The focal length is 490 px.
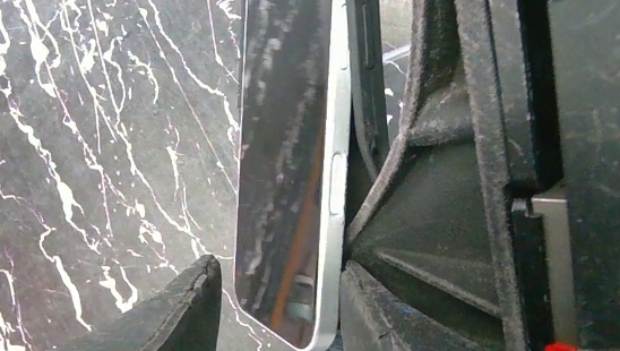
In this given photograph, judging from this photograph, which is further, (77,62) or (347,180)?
(77,62)

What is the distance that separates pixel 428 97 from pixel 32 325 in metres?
0.386

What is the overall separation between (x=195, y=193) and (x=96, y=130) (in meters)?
0.091

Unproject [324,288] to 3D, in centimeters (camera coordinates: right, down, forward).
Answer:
(0.4, 3.3, 14.1)

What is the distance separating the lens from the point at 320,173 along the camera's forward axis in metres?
0.143

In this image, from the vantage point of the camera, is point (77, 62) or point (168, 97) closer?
point (168, 97)

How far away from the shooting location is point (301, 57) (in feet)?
0.506

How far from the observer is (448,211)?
11.5cm

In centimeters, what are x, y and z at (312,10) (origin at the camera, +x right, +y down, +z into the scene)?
(0.1, -4.9, 15.1)

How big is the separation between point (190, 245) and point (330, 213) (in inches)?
7.71

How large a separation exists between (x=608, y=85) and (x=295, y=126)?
0.326 ft

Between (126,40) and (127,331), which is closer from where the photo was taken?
(127,331)

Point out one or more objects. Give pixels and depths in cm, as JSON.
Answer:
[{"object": "phone", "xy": [290, 139], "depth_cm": 15.7}, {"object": "case", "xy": [367, 49], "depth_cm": 14.0}]

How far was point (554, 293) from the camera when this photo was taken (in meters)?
0.087

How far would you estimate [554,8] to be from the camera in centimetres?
6.6

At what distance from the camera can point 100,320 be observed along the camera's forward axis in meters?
0.341

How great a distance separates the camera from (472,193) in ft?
0.354

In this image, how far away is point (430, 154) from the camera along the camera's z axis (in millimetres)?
111
